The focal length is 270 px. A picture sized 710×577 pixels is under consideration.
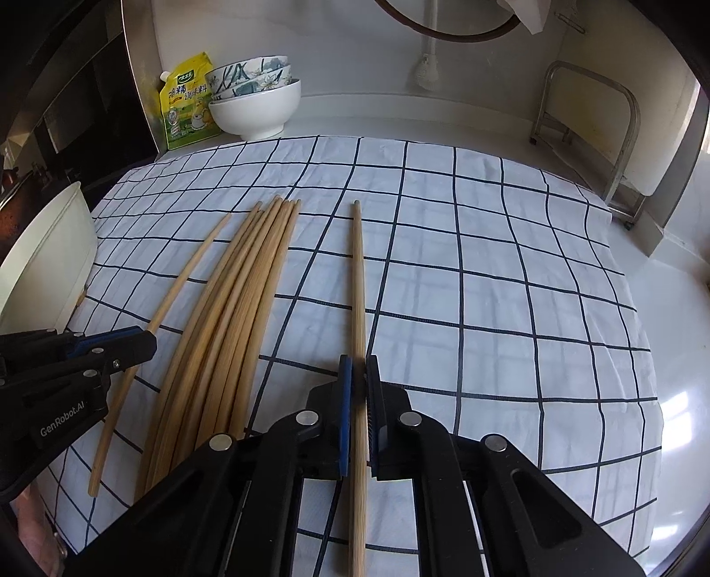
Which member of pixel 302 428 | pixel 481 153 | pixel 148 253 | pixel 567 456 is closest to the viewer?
pixel 302 428

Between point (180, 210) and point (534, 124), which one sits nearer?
point (180, 210)

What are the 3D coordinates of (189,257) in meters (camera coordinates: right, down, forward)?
(-0.128, -0.035, 0.179)

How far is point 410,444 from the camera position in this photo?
0.229 ft

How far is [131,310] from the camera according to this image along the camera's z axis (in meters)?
0.152

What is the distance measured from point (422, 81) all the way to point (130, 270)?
440mm

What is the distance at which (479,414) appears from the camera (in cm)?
11.2

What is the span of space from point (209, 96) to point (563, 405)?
587 mm

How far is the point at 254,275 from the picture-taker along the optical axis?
0.157 m

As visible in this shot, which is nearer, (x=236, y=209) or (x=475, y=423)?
(x=475, y=423)

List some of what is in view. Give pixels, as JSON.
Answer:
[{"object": "metal rack", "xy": [634, 127]}]

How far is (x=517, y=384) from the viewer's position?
0.389ft

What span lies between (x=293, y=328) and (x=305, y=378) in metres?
0.029

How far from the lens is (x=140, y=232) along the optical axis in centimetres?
21.0

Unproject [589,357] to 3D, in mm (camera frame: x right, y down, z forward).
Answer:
(143, 34, 120)

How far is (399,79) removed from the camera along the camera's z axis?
0.311m

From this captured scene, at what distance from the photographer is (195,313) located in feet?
0.466

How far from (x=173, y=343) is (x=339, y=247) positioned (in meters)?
0.123
